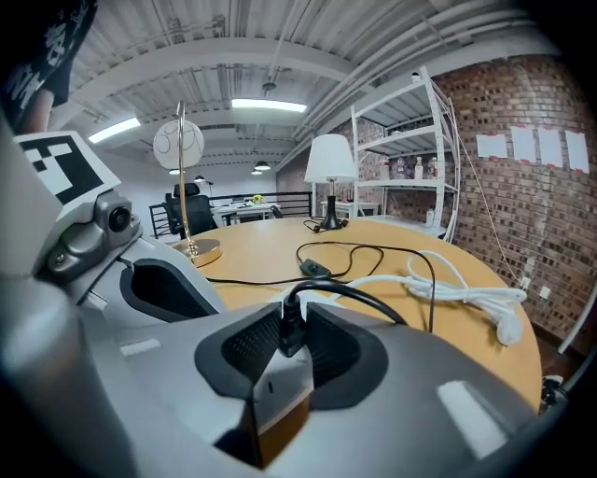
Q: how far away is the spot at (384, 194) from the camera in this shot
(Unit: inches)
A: 65.6 inches
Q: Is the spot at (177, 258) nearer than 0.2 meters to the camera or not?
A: Yes
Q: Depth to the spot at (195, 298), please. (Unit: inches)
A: 3.2 inches
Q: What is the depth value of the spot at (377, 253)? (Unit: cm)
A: 30.8 centimeters
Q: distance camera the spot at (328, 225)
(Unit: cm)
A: 54.0 centimeters
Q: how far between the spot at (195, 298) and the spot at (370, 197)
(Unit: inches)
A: 90.2 inches
